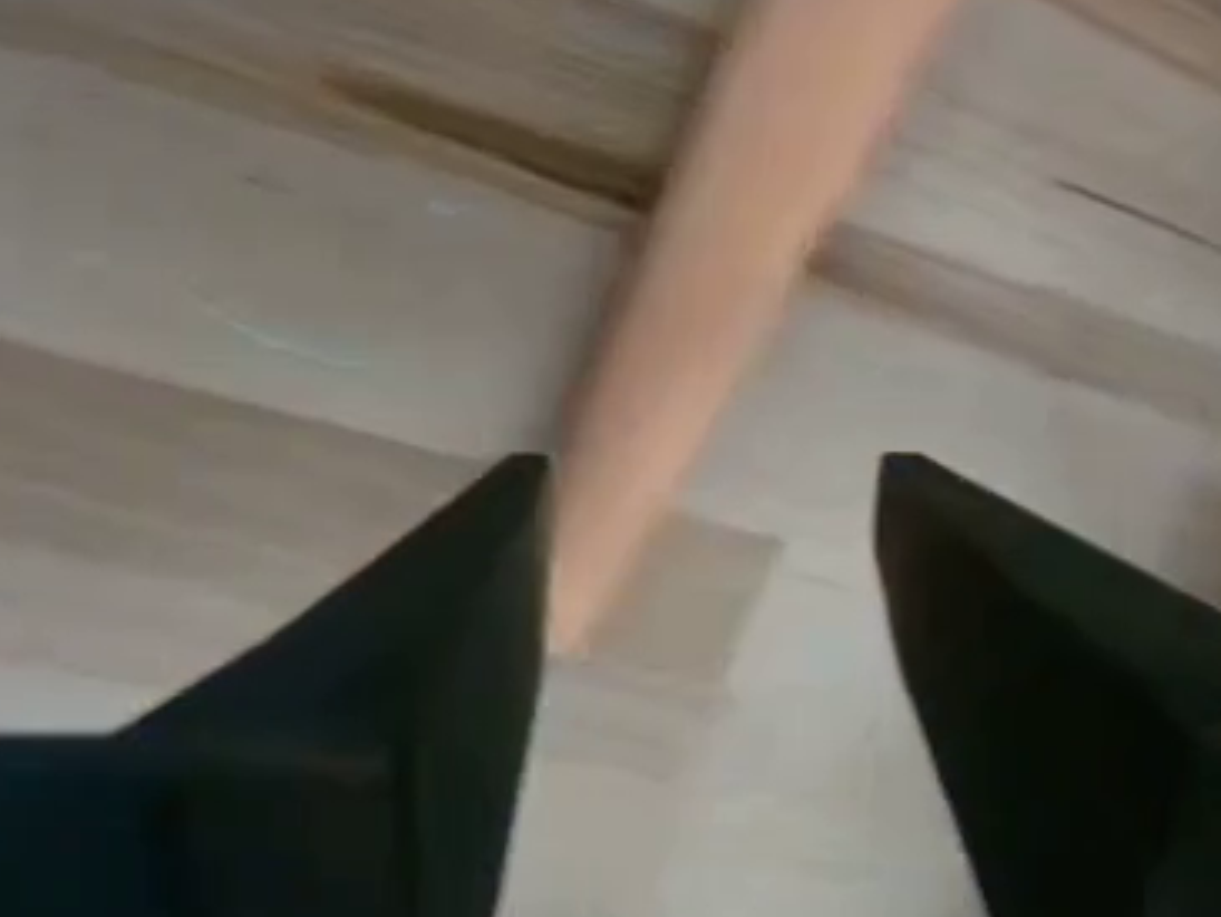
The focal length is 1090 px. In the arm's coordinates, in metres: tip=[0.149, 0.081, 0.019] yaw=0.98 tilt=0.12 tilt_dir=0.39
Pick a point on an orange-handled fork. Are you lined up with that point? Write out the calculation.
Orange-handled fork: pixel (740, 165)
Going straight down, the gripper lands at: (694, 365)
Offset right in the image ≈ 0.005 m
Offset up in the image ≈ 0.025 m
Image right, in the arm's axes = (cos(yaw), sin(yaw)) = (cos(0.98), sin(0.98)) = (0.557, 0.830)
Image up, in the arm's axes = (-sin(yaw), cos(yaw)) = (-0.830, 0.557)
Move = offset right × image right + offset up × image up = 0.005 × (0.557, 0.830) + 0.025 × (-0.830, 0.557) = (-0.018, 0.018) m
Goal = tip + move = (0.149, 0.081) + (-0.018, 0.018) = (0.131, 0.099) m
Distance to move = √((-0.018)² + 0.018²) = 0.025 m
Lined up (within 0.02 m)? 0.025 ≥ 0.02, so no
